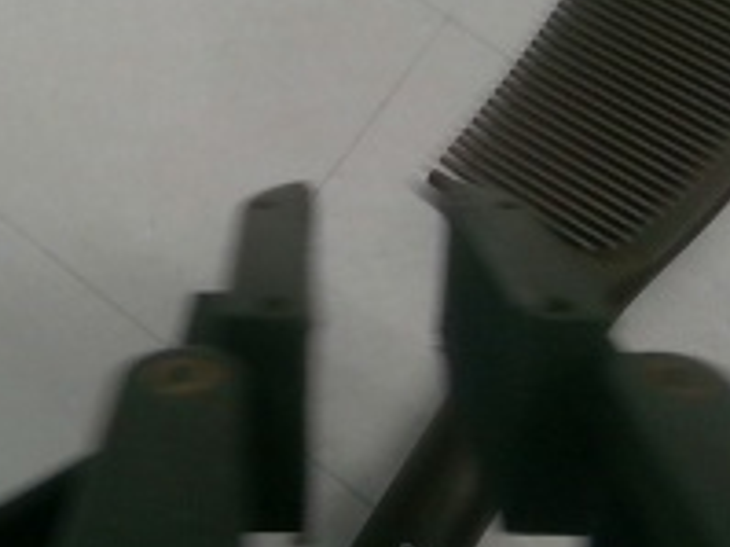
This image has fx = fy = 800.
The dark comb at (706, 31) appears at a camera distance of 6.5 inches.
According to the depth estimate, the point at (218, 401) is 2.7 inches from the camera.
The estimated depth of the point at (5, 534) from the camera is 2.5 inches.
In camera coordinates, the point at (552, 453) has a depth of 3.2 inches.
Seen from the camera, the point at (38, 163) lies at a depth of 6.7 inches.
